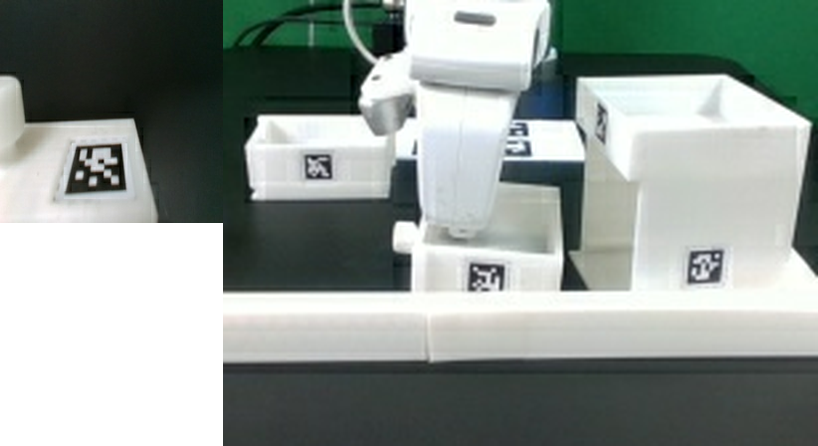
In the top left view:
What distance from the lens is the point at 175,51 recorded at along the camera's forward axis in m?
0.095

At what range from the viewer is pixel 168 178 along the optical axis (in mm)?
107

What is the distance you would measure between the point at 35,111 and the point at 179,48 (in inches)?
3.51

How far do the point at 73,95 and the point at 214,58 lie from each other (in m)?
0.087

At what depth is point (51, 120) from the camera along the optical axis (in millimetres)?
96

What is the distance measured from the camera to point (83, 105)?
96 mm

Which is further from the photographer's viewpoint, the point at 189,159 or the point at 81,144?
the point at 189,159

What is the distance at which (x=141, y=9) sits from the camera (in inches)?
3.53

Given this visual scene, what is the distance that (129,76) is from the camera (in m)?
0.095

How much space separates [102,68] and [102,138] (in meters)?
0.029

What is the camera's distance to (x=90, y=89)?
0.311 ft

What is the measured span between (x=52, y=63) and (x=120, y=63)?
0.039 meters

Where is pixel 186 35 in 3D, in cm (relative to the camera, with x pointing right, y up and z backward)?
(4.4, 2.5, -9.4)

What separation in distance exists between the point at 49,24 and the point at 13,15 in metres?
0.019

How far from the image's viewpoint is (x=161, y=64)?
3.74 inches

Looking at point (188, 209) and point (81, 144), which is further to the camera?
point (188, 209)

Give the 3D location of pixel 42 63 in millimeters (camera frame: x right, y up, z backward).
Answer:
(-41, 15, -91)

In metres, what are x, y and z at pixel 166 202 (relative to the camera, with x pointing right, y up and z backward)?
(0.037, -0.036, -0.110)

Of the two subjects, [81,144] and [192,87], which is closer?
[81,144]

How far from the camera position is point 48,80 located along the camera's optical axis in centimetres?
9.2

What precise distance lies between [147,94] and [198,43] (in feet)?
0.113
